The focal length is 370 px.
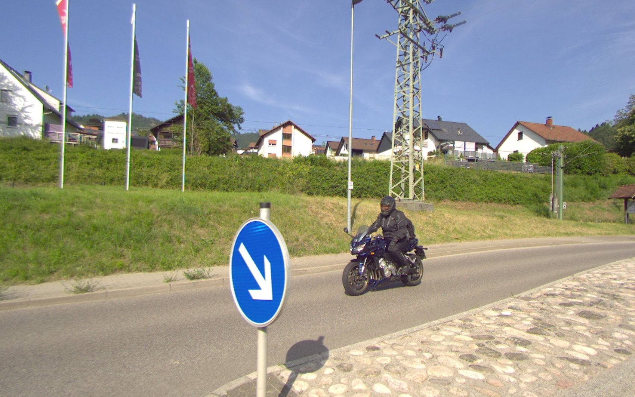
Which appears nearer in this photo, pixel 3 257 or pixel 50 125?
pixel 3 257

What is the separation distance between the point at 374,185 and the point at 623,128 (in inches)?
2182

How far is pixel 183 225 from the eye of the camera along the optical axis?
9571 millimetres

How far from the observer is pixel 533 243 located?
1624 cm

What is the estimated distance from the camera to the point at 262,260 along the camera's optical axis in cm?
801

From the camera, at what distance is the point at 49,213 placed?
323 inches

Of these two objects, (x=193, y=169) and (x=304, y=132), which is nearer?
(x=193, y=169)

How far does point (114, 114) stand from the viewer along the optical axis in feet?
255

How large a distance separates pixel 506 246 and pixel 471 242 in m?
1.37

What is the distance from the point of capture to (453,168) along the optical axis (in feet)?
158

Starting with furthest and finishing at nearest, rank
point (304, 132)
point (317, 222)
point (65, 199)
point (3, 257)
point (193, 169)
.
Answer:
point (304, 132)
point (193, 169)
point (317, 222)
point (65, 199)
point (3, 257)

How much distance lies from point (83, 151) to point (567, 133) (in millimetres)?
70902

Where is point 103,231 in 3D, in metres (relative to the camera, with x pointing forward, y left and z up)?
(8.19, 4.76, -0.72)

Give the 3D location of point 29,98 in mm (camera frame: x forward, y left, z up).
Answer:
(40910, 31747, 10588)

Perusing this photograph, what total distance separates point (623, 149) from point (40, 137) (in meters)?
79.5

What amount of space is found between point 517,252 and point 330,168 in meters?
28.6

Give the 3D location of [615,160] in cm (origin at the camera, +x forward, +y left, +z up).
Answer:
(5244, -4241, 519)

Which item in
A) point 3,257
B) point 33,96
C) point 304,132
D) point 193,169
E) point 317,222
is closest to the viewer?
point 3,257

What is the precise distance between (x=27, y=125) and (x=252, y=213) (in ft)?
140

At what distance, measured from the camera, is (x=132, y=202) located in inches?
380

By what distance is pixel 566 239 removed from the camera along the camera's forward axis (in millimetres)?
19040

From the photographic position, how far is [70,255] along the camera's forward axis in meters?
7.34

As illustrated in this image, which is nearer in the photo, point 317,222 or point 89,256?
point 89,256
